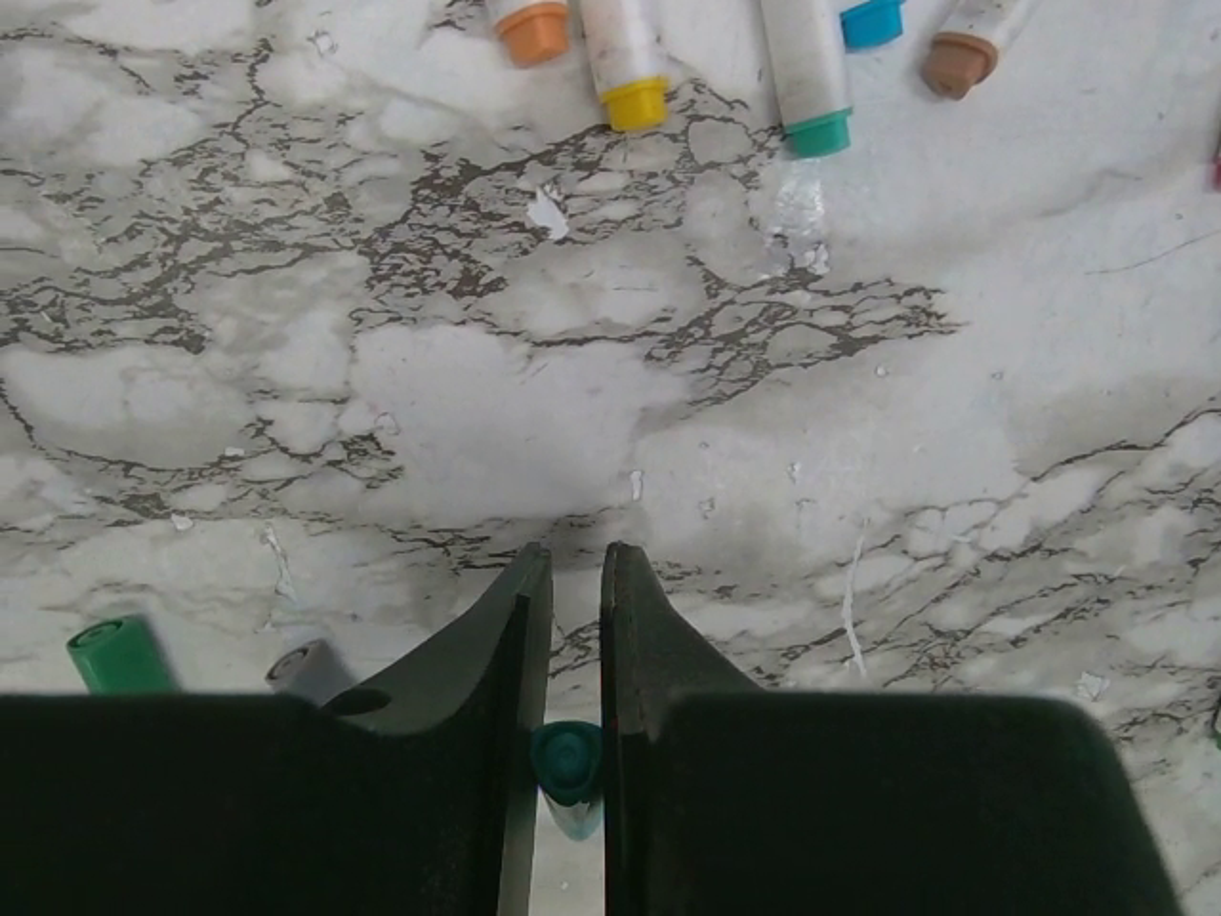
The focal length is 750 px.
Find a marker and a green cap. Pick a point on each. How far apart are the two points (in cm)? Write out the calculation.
Marker: at (804, 29), depth ≈ 12.9 cm
Green cap: at (825, 134), depth ≈ 13.7 cm
Gap in the image plane ≈ 1.6 cm
Depth gap = 13.7 - 12.9 = 0.8 cm
Distance = √(gap in the image plane² + depth gap²) = √(1.6² + 0.8²) = 1.8 cm
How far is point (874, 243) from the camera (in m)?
0.154
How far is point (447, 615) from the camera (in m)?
0.160
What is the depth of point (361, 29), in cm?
12.4
